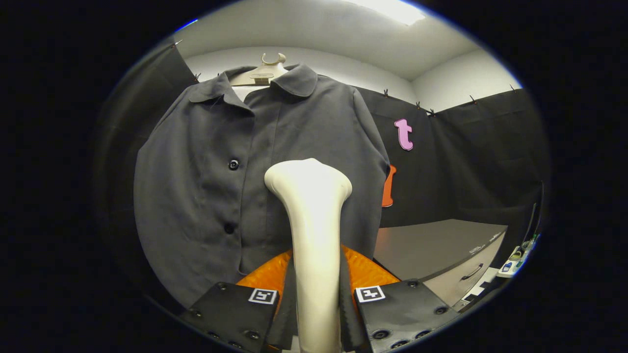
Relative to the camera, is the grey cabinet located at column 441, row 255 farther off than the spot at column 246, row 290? yes
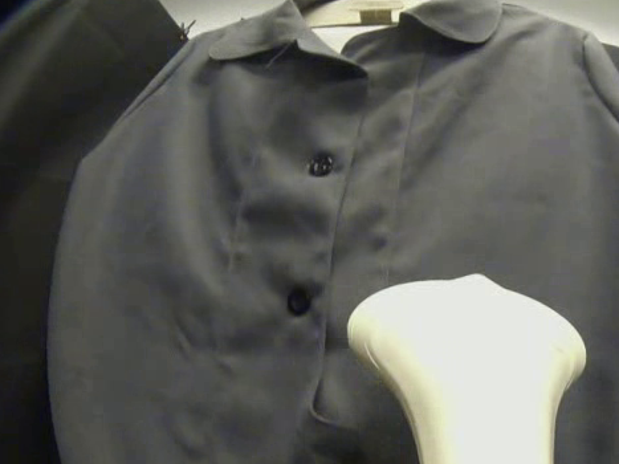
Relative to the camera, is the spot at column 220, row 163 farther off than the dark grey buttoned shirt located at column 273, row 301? yes
